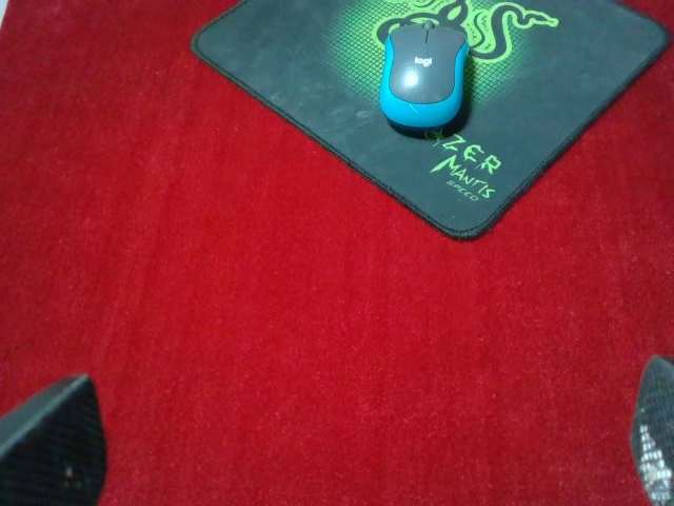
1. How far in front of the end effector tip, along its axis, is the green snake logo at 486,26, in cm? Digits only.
41.1
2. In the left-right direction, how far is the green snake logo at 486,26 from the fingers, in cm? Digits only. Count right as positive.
+10.7
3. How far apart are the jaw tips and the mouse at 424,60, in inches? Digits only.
13.4
